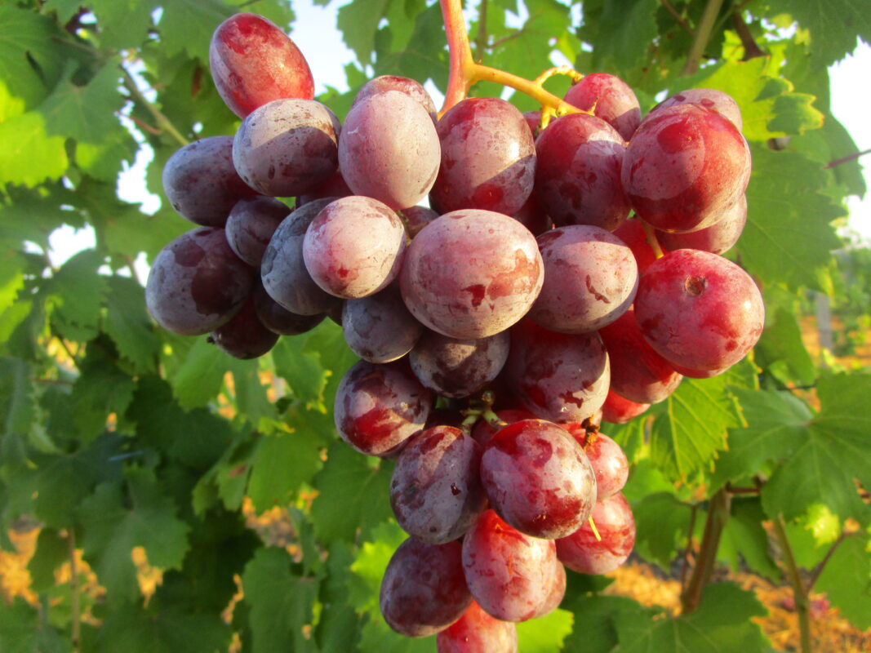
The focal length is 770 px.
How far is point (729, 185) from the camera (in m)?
0.156
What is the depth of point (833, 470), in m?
0.294
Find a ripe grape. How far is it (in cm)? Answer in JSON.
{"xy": [471, 273], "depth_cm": 14.9}
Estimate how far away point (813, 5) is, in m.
0.270
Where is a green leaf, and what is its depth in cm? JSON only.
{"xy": [787, 220], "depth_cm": 27.5}
